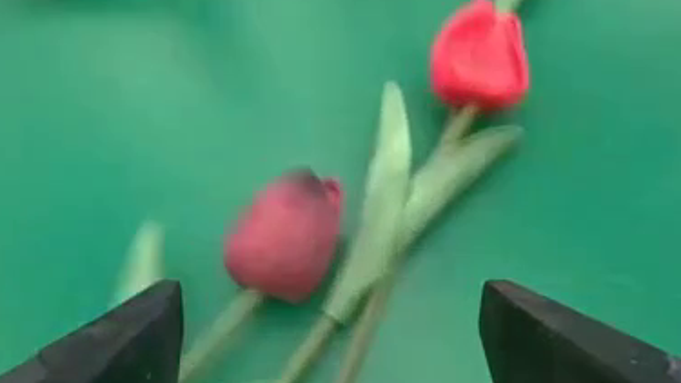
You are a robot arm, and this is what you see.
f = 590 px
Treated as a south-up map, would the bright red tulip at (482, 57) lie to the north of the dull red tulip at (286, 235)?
No.

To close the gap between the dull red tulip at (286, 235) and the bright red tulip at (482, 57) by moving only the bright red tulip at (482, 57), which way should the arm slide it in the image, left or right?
Left.

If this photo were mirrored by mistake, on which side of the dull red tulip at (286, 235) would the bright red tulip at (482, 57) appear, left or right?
Left.

